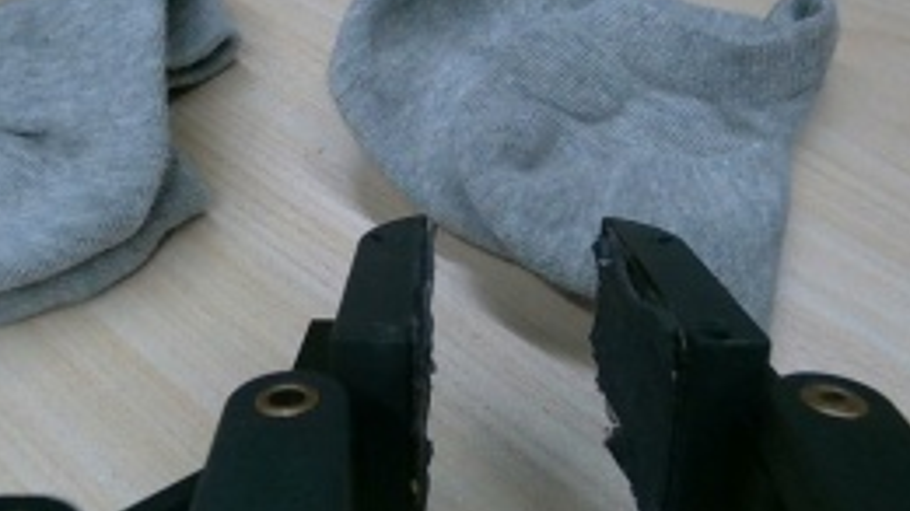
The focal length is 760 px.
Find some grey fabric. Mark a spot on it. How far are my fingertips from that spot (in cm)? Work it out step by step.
Where the fingertips would meet: at (506, 289), depth ≈ 11.2 cm
Grey fabric: at (558, 99), depth ≈ 15.5 cm
Forward = object depth − fingertip depth = 15.5 − 11.2 = 4.3 cm
Right of the fingertips ≈ 1.4 cm
Down from the fingertips ≈ -3.5 cm
Straight-line distance = √(forward² + right² + down²) = √(4.3² + 1.4² + (-3.5)²) = 5.7 cm
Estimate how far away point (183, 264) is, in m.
0.154
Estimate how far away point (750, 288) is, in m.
0.135
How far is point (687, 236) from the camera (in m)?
0.137
